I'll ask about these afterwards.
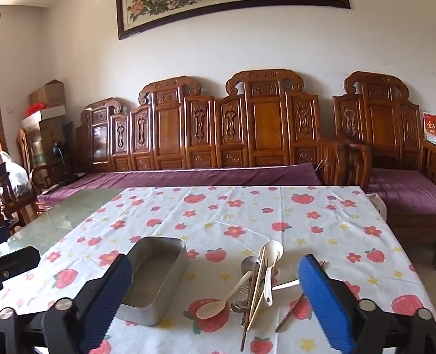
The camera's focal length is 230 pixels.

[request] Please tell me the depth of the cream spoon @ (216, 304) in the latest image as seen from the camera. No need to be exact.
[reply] 0.4 metres
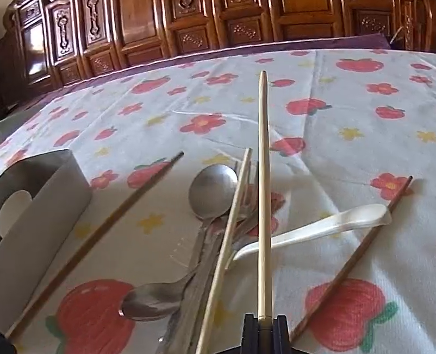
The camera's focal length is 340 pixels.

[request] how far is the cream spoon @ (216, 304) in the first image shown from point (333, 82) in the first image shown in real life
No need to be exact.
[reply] 1.5 metres
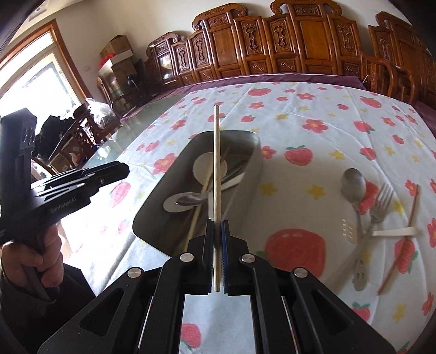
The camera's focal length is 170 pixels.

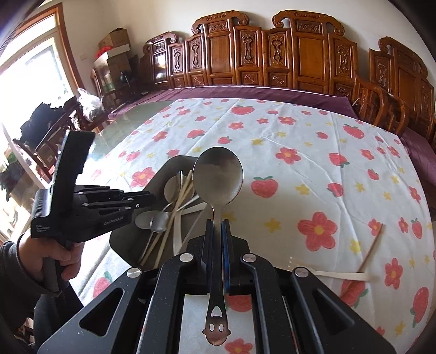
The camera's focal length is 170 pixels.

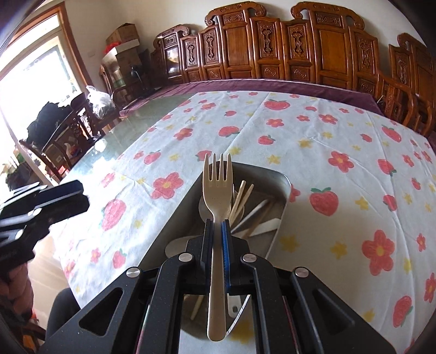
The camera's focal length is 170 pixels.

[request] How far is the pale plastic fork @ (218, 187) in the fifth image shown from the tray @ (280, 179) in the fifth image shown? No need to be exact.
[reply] 0.1 metres
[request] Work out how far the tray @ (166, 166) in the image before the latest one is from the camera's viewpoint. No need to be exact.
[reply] 0.3 metres
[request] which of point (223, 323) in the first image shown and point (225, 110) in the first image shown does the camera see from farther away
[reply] point (225, 110) in the first image shown
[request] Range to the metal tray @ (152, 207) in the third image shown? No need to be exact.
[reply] 0.2 metres
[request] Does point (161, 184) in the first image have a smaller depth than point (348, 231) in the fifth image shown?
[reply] nope
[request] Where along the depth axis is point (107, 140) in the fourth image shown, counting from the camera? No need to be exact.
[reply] 0.6 metres
